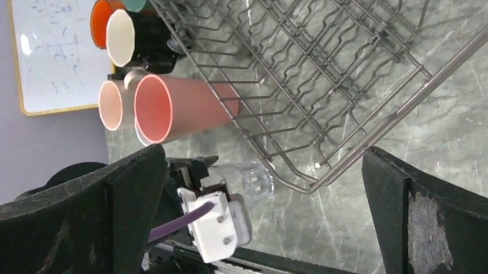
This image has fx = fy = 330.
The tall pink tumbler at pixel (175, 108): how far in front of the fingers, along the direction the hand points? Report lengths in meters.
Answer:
0.175
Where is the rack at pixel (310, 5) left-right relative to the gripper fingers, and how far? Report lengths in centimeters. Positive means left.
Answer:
-4.4
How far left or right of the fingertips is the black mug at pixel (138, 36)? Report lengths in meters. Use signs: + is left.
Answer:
0.196
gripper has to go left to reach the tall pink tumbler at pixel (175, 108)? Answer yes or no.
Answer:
yes
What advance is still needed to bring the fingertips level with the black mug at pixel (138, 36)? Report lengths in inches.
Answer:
11.8
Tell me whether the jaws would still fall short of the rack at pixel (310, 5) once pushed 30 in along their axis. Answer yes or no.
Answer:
no
